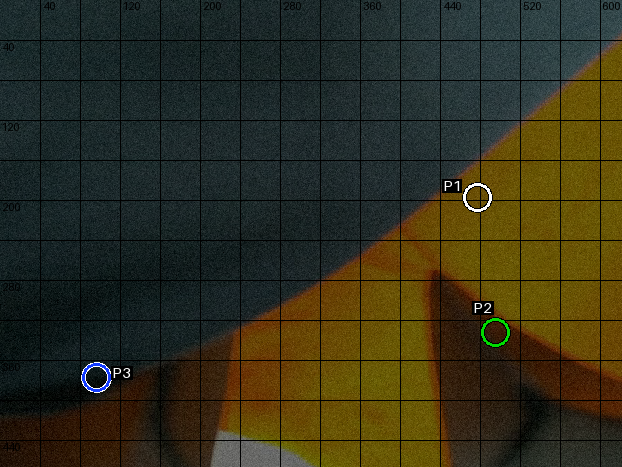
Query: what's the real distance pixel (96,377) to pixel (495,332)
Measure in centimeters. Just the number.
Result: 6.9
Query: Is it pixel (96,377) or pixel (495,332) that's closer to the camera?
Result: pixel (96,377)
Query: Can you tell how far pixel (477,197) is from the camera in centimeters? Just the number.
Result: 24.9
